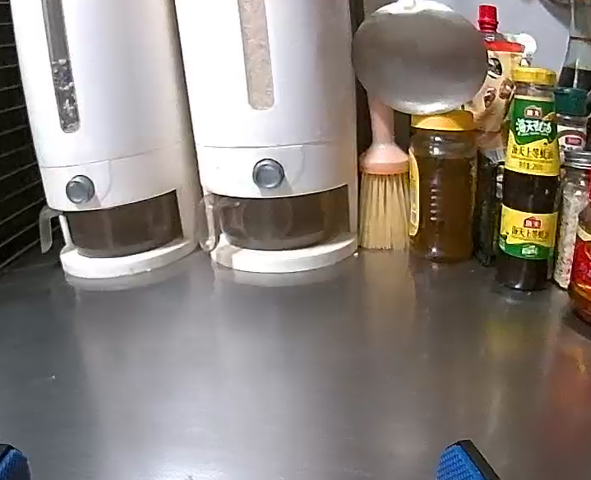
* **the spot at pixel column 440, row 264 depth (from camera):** 46 centimeters
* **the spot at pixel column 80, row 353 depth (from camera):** 33 centimeters
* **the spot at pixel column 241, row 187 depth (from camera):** 43 centimeters
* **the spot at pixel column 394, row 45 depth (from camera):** 40 centimeters
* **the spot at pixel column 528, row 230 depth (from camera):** 38 centimeters
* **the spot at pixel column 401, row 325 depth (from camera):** 35 centimeters
